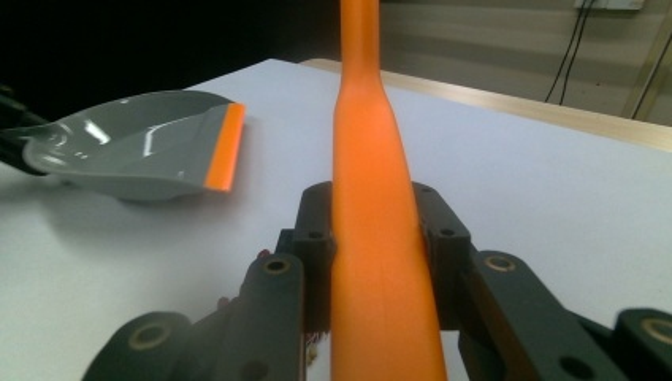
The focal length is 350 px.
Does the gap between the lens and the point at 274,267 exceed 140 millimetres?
no
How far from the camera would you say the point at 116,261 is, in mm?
224 millimetres
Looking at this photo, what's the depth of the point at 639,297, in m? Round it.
0.17 metres
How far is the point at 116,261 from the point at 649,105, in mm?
1472 millimetres
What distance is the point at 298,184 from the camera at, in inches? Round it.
11 inches
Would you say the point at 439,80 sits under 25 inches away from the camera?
no
